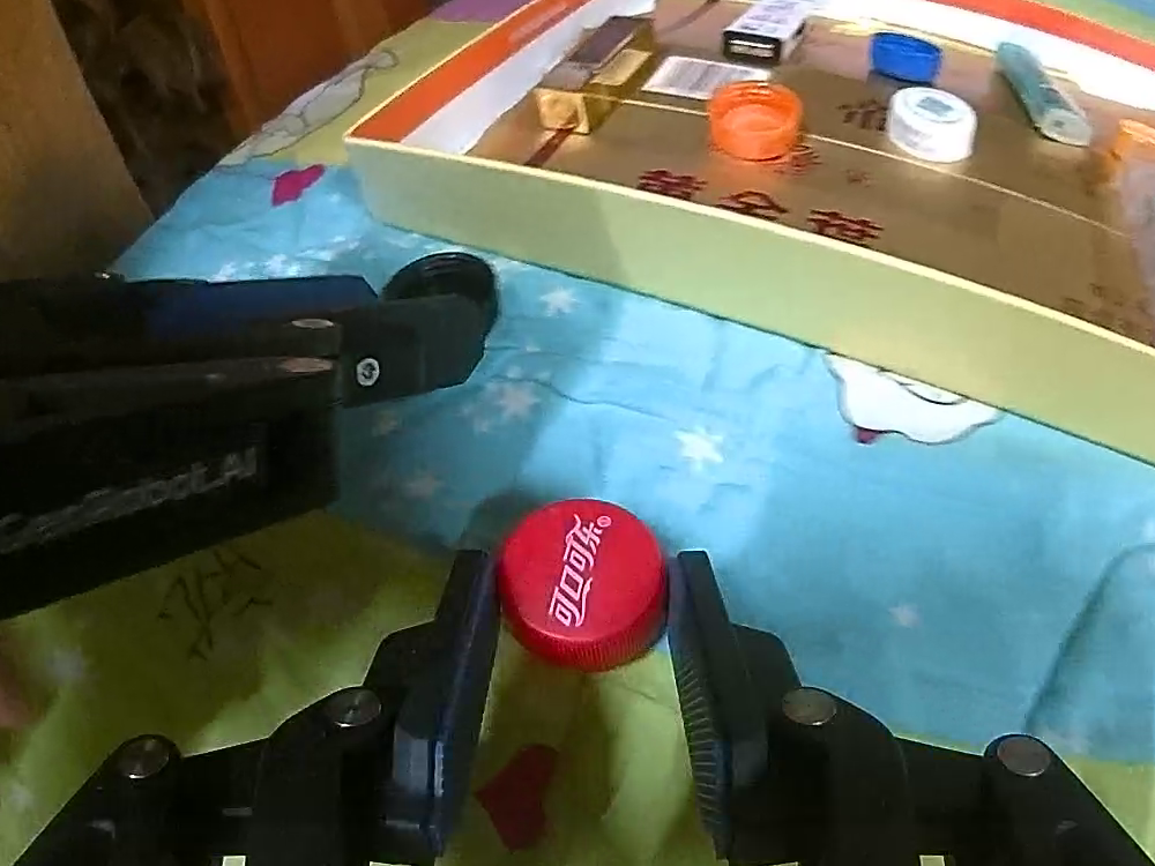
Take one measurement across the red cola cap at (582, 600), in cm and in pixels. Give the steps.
Real size: about 3.0 cm
Edge pixels: (582, 499), (582, 671)
Apparent size = 671 - 499 = 172 px
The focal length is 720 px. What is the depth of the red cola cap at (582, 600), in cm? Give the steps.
Distance from the camera = focal length * real size / apparent size = 720 * 3.0 / 172 = 12.6 cm
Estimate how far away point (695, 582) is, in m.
0.106
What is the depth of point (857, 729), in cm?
6.8
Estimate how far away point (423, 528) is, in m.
0.150
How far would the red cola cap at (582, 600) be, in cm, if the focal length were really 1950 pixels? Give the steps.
Distance from the camera = focal length * real size / apparent size = 1950 * 3.0 / 172 = 34.0 cm
